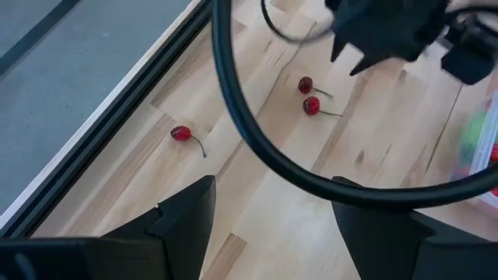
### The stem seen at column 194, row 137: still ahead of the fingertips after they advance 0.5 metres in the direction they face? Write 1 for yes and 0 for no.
0

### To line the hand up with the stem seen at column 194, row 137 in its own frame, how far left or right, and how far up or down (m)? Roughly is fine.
left by 0.08, down by 0.05

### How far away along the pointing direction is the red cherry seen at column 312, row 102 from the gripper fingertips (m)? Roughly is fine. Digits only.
0.22

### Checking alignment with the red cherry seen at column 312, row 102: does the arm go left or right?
right

